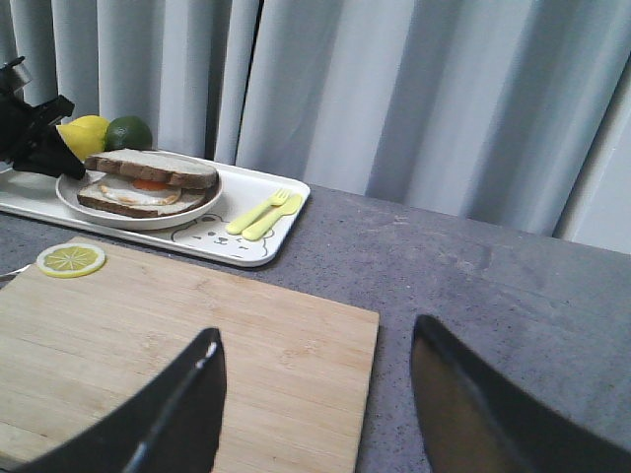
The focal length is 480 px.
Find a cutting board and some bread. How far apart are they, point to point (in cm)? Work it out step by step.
Cutting board: at (84, 340), depth ≈ 38.0 cm
Bread: at (172, 169), depth ≈ 60.2 cm
Difference across the image ≈ 15.8 cm
Depth difference = 60.2 - 38.0 = 22.2 cm
Straight-line distance = √(difference across the image² + depth difference²) = √(15.8² + 22.2²) = 27.2 cm
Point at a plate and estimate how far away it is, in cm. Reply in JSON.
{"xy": [66, 187], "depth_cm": 60.0}
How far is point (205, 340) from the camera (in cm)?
10.4
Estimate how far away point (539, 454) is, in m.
0.061
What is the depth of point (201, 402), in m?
0.089
